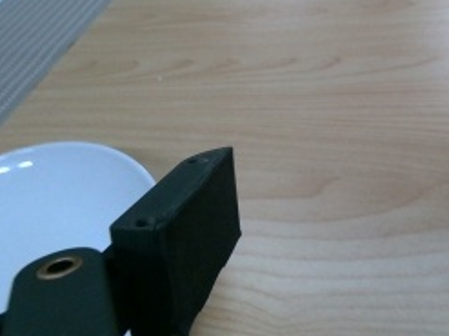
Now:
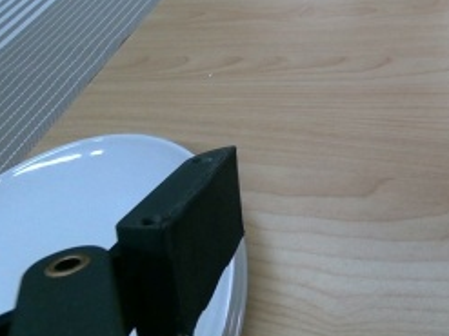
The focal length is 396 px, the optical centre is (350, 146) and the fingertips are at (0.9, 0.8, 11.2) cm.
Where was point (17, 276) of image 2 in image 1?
out of view
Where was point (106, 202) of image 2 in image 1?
[42, 217]
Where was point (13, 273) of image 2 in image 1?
out of view
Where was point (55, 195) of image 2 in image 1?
out of view
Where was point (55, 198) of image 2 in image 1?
out of view
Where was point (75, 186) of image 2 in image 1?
[10, 198]
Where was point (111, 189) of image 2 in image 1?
[50, 201]
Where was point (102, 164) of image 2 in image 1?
[37, 175]
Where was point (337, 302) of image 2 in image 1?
[281, 304]
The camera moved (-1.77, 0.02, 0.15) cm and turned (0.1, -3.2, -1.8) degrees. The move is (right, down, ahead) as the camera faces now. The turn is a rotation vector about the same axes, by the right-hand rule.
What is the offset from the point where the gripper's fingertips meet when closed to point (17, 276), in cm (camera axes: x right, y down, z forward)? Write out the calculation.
Match in image 1: out of view, so can't triangulate
Depth: about 21.3 cm
Right of the camera: about -18.2 cm
Down from the camera: about 7.1 cm
From the fingertips = (right, down, depth) - fingertips = (-18.2, 7.1, 21.3) - (0.9, 0.8, 11.2) = (-19.1, 6.3, 10.1) cm
Is that point where the fingertips would close? no
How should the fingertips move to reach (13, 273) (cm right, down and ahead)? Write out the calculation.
Match in image 1: out of view, so can't triangulate
Depth: about 21.4 cm
Right of the camera: about -18.4 cm
Down from the camera: about 6.9 cm
From the fingertips = (right, down, depth) - fingertips = (-18.4, 6.9, 21.4) - (0.9, 0.8, 11.2) = (-19.3, 6.1, 10.2) cm
Is that point where the fingertips would close? no
